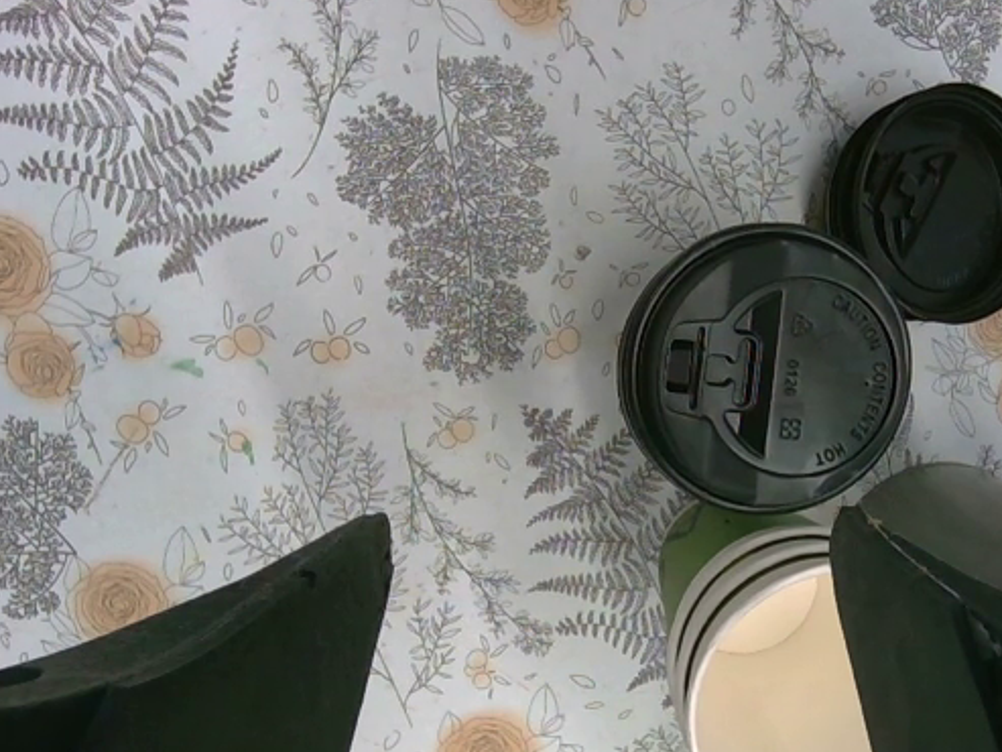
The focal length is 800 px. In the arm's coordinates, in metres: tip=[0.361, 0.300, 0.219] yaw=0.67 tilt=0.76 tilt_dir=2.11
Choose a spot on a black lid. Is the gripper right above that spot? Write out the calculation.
Black lid: at (765, 358)
Spot straight below the gripper: (560, 418)
Offset right in the image ~ 0.055 m
Offset up in the image ~ 0.031 m
Image right, in the arm's axes = (cos(yaw), sin(yaw)) = (cos(0.67), sin(0.67)) = (0.784, 0.621)
Image up, in the arm's axes = (-sin(yaw), cos(yaw)) = (-0.621, 0.784)
Move = offset right * image right + offset up * image up = 0.055 * (0.784, 0.621) + 0.031 * (-0.621, 0.784) = (0.024, 0.058) m
New position = tip + move = (0.361, 0.300) + (0.024, 0.058) = (0.385, 0.358) m
Distance to move = sqrt(0.024**2 + 0.058**2) = 0.063 m
Lined up (within 0.02 m)? 0.063 >= 0.02, so no
